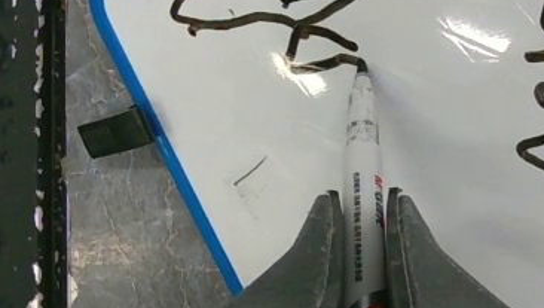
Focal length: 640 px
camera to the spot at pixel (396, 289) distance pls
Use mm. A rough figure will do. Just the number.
87
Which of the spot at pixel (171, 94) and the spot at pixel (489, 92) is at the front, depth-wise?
spot at pixel (489, 92)
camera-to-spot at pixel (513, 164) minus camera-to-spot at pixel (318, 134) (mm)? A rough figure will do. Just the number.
-30
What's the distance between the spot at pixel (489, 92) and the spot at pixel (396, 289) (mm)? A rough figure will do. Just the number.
100
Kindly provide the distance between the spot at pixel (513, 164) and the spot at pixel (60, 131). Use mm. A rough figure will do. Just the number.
171
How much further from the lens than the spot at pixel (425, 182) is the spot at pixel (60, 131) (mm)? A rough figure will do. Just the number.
71
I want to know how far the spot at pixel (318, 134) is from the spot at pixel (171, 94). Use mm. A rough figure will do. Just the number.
56
